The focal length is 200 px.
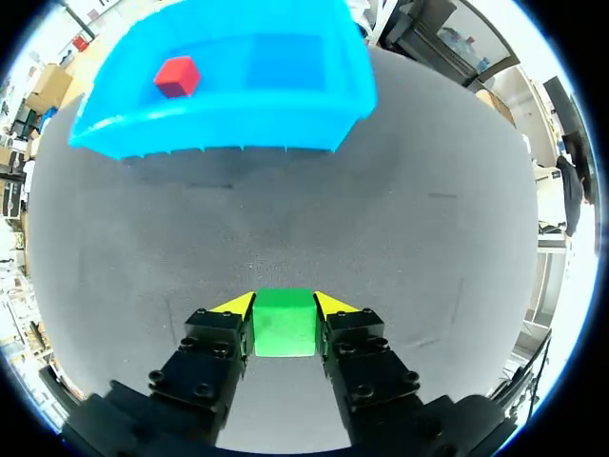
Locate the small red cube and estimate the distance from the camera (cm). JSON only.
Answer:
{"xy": [177, 75], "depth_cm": 11.5}

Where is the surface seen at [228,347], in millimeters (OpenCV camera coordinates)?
(-25, 50, 66)

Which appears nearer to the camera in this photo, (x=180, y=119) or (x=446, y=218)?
(x=180, y=119)

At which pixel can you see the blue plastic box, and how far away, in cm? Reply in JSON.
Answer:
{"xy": [220, 129], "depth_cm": 11.2}

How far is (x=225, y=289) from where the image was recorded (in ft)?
0.473

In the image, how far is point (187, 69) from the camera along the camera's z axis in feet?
0.397

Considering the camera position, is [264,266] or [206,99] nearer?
[206,99]

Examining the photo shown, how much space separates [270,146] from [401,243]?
0.429 ft

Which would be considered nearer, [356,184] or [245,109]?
[245,109]

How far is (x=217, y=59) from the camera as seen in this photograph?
0.146 m

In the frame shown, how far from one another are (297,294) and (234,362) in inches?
2.15

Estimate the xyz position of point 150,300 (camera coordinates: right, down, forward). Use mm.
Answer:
(-130, 71, 140)

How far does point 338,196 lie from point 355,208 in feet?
0.054

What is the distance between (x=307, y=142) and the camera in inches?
5.34

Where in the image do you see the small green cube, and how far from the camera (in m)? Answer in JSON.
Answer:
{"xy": [284, 325], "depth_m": 0.092}

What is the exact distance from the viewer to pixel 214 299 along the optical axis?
0.471ft

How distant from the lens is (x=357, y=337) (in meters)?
0.071

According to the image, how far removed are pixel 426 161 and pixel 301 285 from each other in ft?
0.521

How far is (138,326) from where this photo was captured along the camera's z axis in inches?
5.44

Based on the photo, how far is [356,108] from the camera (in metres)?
0.081
